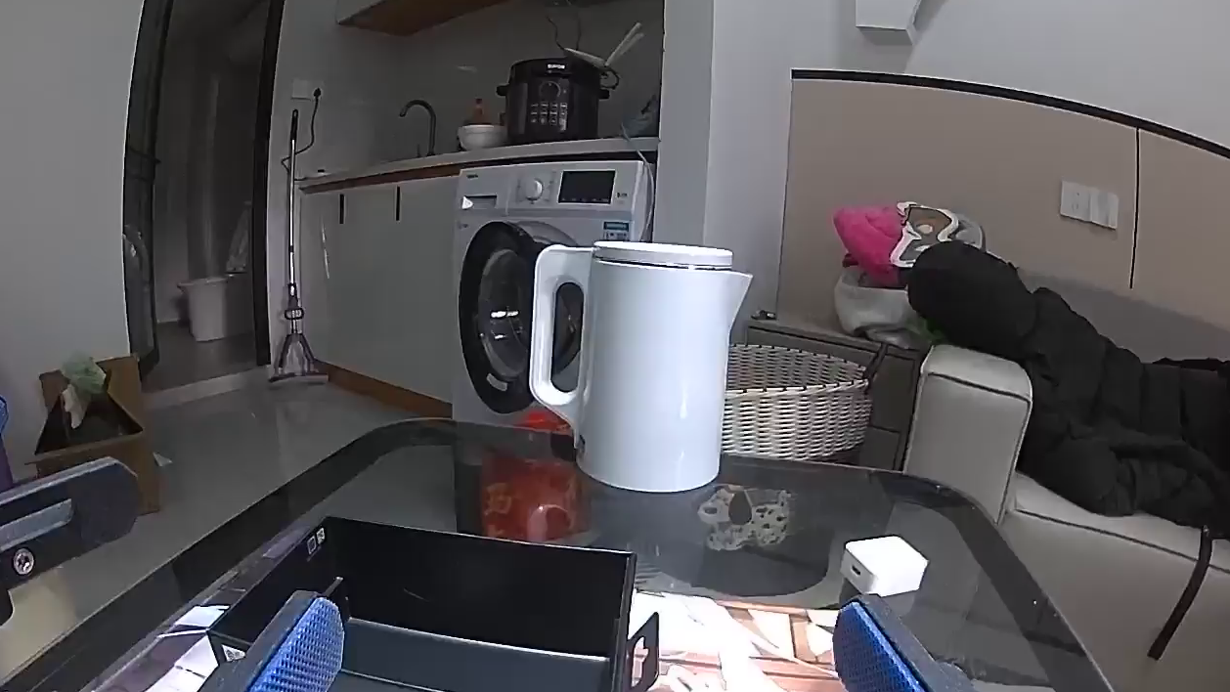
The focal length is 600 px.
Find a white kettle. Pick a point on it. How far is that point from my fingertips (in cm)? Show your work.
Where the fingertips would meet: at (593, 598), depth ~ 12.9 cm
White kettle: at (644, 410), depth ~ 54.5 cm
Ahead = object depth - fingertip depth = 54.5 - 12.9 = 41.6 cm
Right of the fingertips ~ 5.0 cm
Down from the fingertips ~ -5.7 cm
Straight-line distance = sqrt(ahead**2 + right**2 + down**2) = sqrt(41.6**2 + 5.0**2 + (-5.7)**2) = 42.3 cm
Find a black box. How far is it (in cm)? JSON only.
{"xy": [492, 674], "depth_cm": 30.4}
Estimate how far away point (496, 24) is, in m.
2.050
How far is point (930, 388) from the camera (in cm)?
79.3
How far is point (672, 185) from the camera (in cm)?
124.1
